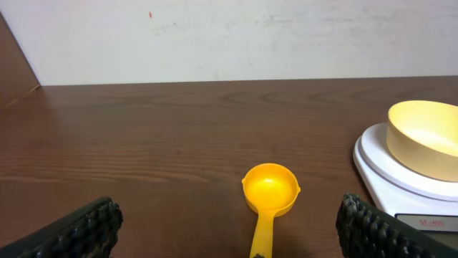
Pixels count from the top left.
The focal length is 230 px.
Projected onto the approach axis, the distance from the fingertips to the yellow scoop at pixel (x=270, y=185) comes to 16.0 centimeters.
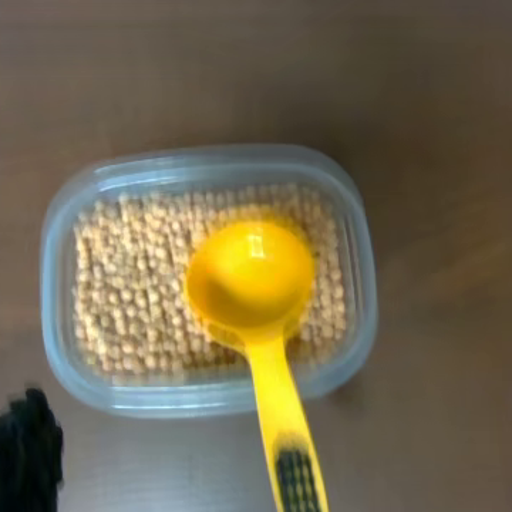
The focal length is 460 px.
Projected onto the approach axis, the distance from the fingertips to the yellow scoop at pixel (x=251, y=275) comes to 14.0 centimeters.
